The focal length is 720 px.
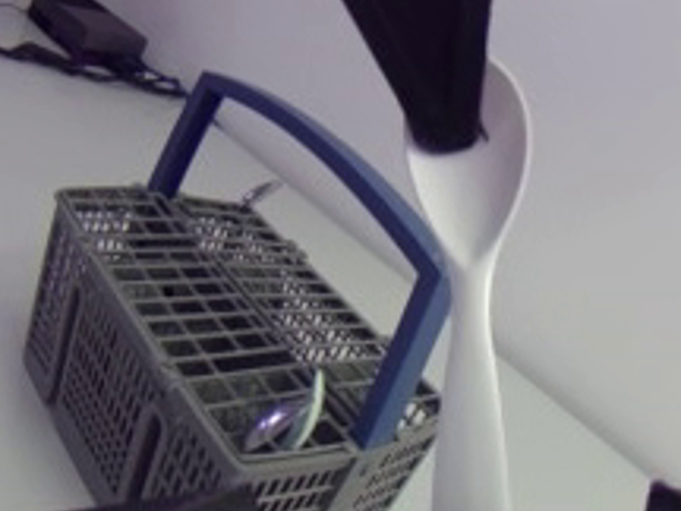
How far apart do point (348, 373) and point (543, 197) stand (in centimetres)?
44.0

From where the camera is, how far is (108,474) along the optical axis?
1.092ft

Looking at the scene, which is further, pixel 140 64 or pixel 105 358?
pixel 140 64

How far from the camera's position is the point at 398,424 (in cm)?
31.2

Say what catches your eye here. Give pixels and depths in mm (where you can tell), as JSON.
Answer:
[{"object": "spoon", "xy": [471, 386]}, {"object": "basket", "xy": [228, 339], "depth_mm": 336}]

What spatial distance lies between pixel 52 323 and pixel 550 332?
519 millimetres

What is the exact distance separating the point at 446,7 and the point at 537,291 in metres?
0.638

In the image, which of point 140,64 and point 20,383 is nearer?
point 20,383

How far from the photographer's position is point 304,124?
0.340m

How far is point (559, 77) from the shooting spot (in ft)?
2.312

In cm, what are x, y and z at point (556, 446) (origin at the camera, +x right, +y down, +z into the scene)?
(19.9, 17.7, 62.9)

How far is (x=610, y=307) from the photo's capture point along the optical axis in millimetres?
685

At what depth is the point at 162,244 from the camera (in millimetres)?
394

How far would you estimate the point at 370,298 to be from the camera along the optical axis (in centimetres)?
74.0

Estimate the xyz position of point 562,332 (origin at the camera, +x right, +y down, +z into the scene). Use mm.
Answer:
(230, 80, 719)

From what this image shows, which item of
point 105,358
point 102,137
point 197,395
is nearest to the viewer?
point 197,395

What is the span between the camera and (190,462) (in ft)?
0.907

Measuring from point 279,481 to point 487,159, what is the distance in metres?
0.184
